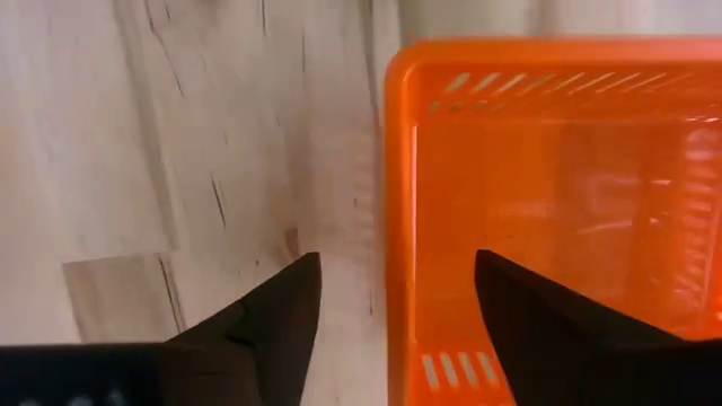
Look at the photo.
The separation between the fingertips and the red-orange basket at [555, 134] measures 8 cm.
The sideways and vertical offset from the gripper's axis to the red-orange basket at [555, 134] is 6 cm to the right and 3 cm up.
